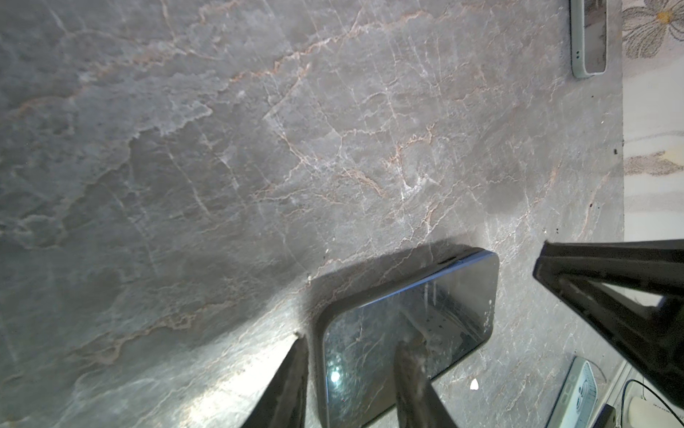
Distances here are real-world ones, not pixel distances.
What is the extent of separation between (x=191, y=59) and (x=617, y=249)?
0.241 metres

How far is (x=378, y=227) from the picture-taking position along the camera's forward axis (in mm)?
146

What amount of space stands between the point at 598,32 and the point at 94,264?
1.541 feet

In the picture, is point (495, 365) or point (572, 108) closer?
point (495, 365)

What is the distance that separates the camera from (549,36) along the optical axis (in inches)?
9.13

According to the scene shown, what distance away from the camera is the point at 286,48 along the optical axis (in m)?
0.115

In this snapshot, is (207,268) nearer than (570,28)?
Yes

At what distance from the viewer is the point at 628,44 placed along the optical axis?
0.392m

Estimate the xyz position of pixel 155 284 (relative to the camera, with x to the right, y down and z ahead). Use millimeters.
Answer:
(-71, 25, 97)

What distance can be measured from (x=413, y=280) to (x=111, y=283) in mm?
137

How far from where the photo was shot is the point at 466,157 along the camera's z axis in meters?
0.180

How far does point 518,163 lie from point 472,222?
82 mm

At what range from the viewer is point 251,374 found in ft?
0.380

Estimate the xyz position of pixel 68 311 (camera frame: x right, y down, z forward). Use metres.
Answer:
(-0.092, 0.030, 0.087)

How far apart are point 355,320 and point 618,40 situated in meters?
0.530

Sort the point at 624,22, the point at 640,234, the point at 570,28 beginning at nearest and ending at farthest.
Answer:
the point at 570,28 → the point at 624,22 → the point at 640,234

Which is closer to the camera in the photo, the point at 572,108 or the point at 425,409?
the point at 425,409

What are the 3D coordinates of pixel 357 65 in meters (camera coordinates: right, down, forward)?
(0.009, -0.076, 0.133)

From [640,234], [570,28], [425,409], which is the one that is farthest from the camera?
[640,234]

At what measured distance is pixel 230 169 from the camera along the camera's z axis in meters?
0.107

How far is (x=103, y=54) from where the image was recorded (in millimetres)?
86

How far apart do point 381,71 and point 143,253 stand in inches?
5.57

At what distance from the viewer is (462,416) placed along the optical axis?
196 mm
